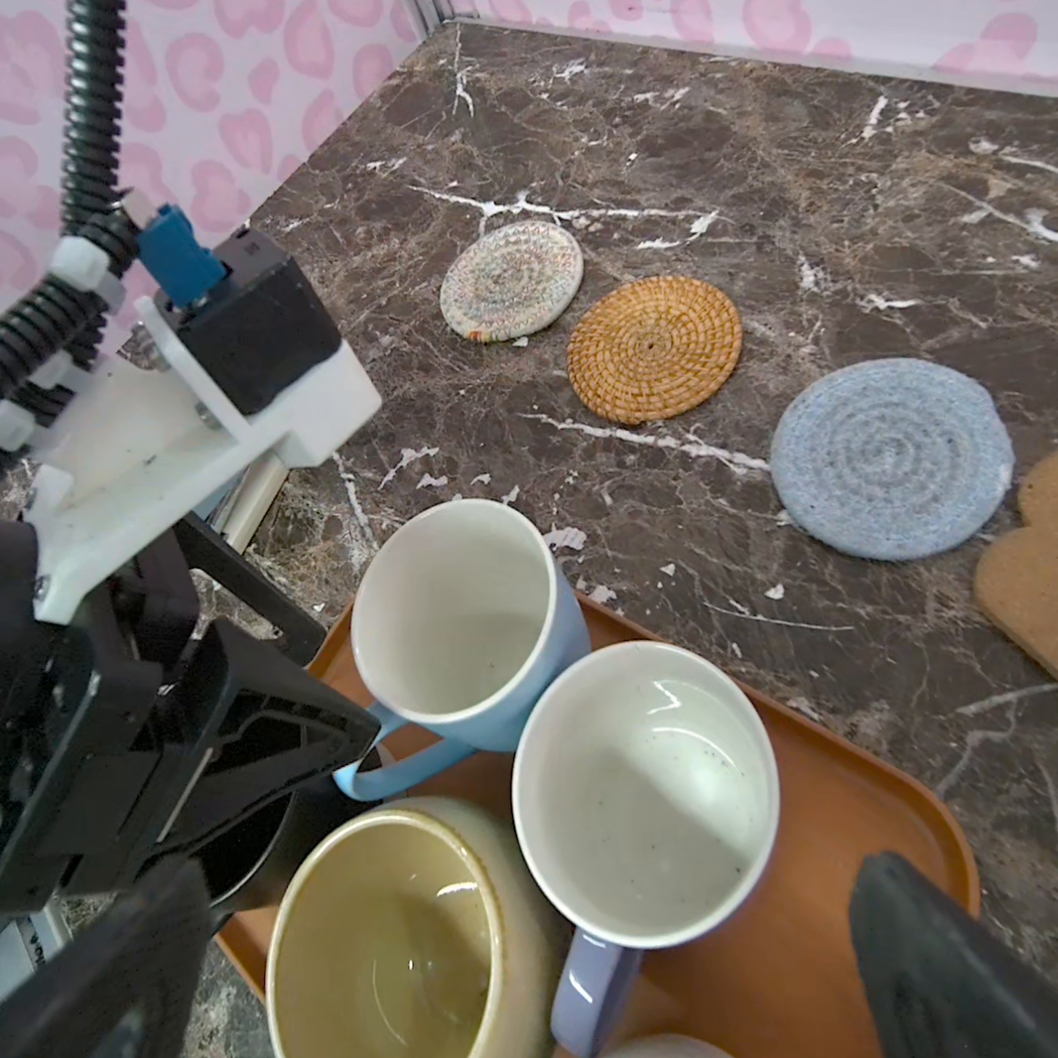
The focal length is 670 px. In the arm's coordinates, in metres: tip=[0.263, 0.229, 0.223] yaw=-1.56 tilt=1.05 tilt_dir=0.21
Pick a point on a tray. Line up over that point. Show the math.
Tray: pixel (758, 988)
Going straight down, the gripper lands at: (660, 921)
Error right in the picture ≈ 0.022 m
Error up in the picture ≈ -0.019 m
Picture right, in the arm's axes = (cos(yaw), sin(yaw)) = (cos(-1.56), sin(-1.56)) = (0.011, -1.000)
Picture up, in the arm's axes = (-sin(yaw), cos(yaw)) = (1.000, 0.011)
Move = error right × picture right + error up × picture up = 0.022 × (0.011, -1.000) + (-0.019) × (1.000, 0.011) = (-0.019, -0.022) m
New position = tip + move = (0.263, 0.229) + (-0.019, -0.022) = (0.244, 0.207) m
Distance to move = √((-0.019)² + (-0.022)²) = 0.029 m
Lined up before the move (within 0.02 m)? 0.029 ≥ 0.02, so no
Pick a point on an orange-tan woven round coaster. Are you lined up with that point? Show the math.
Orange-tan woven round coaster: pixel (659, 338)
Going straight down, the gripper lands at: (660, 921)
Error right in the picture ≈ 0.022 m
Error up in the picture ≈ 0.292 m
Picture right, in the arm's axes = (cos(yaw), sin(yaw)) = (cos(-1.56), sin(-1.56)) = (0.011, -1.000)
Picture up, in the arm's axes = (-sin(yaw), cos(yaw)) = (1.000, 0.011)
Move = error right × picture right + error up × picture up = 0.022 × (0.011, -1.000) + 0.292 × (1.000, 0.011) = (0.292, -0.019) m
New position = tip + move = (0.263, 0.229) + (0.292, -0.019) = (0.555, 0.210) m
Distance to move = √(0.292² + (-0.019)²) = 0.293 m
Lined up (within 0.02 m)? 0.293 ≥ 0.02, so no
